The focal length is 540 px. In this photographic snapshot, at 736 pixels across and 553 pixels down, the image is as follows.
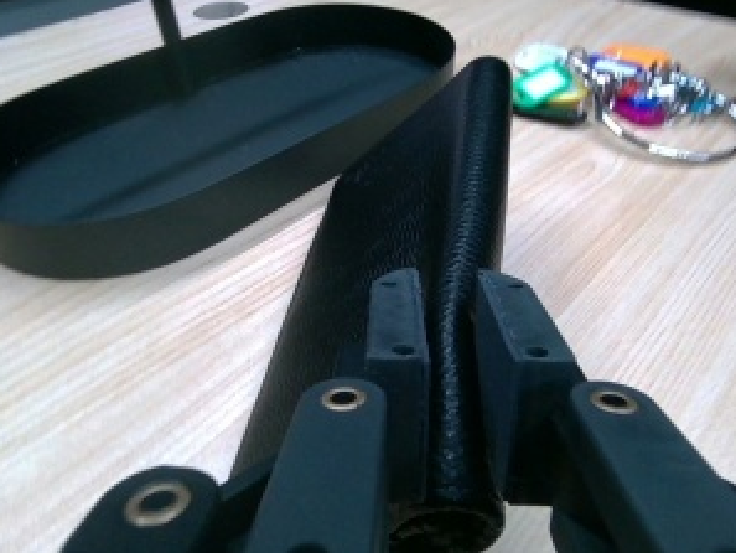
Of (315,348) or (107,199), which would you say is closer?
(315,348)

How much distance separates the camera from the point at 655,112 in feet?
1.024

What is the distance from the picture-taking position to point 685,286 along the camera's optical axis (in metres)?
0.215

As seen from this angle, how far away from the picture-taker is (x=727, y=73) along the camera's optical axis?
1.191 feet

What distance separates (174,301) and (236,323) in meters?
0.031

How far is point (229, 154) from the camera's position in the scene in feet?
0.999

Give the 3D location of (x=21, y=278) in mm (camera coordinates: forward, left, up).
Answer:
(239, 150, -1)

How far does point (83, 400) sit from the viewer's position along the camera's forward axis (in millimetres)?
190

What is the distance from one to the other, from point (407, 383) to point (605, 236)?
0.195 m

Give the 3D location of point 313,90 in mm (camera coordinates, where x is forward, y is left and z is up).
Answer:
(360, 36, 123)

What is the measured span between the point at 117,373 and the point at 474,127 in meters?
0.154

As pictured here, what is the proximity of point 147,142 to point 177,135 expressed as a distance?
17 millimetres

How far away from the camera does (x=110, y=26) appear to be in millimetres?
475

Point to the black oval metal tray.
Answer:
(18, 221)

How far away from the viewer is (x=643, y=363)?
0.619 feet

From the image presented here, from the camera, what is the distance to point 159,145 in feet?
1.033

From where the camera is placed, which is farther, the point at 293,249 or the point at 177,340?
the point at 293,249

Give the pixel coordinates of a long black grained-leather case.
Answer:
(415, 236)

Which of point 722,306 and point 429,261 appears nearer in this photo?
point 429,261
